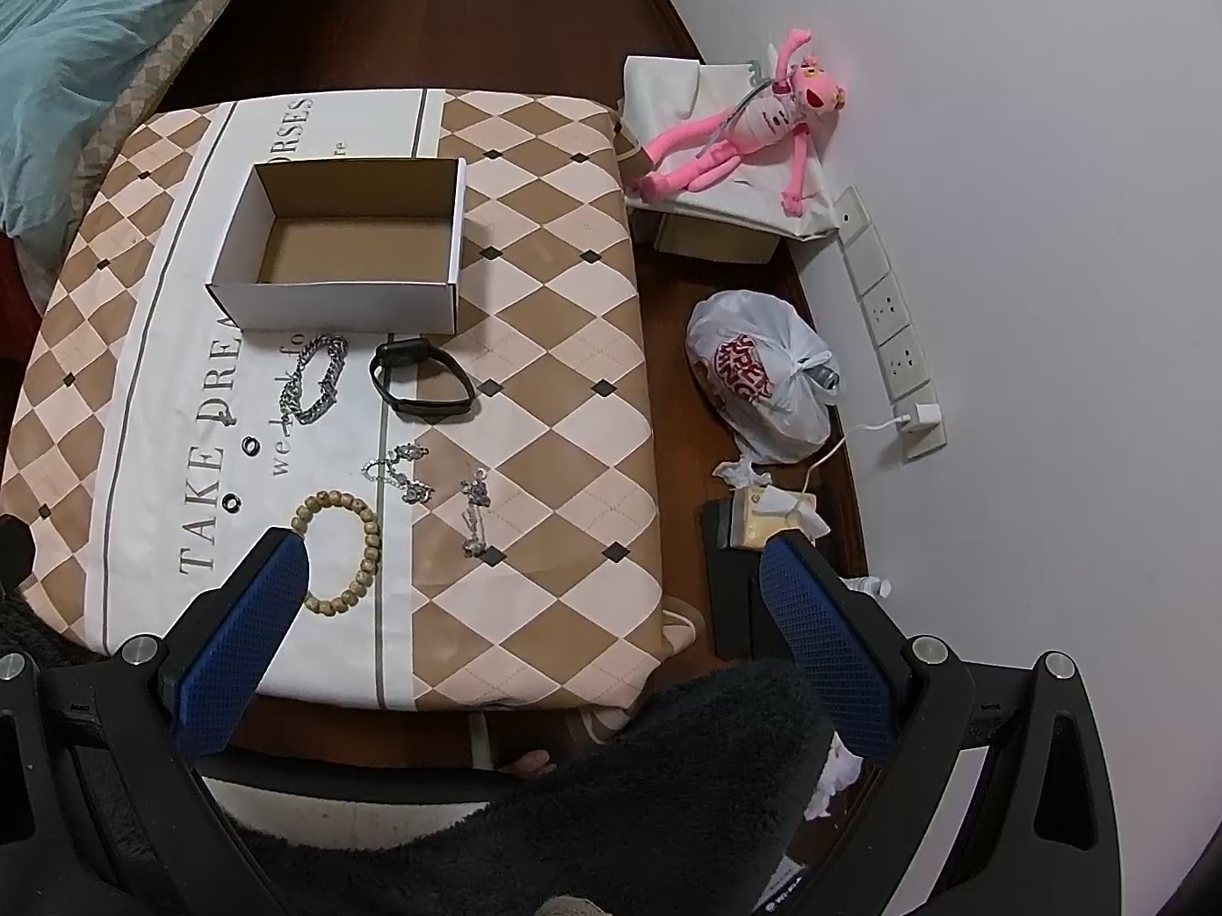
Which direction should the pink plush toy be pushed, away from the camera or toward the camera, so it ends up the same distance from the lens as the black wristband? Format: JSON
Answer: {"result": "toward the camera"}
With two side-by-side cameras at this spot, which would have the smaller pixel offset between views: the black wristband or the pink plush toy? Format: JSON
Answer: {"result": "the pink plush toy"}
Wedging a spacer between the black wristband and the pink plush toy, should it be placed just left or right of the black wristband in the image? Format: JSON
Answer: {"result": "right"}
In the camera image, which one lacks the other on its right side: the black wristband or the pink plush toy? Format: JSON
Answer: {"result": "the pink plush toy"}
